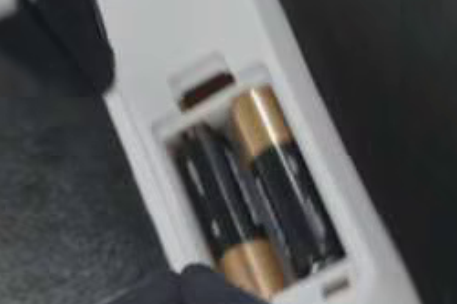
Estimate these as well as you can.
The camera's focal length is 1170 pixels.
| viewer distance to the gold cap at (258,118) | 10.9 inches |
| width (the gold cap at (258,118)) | 0.5 inches |
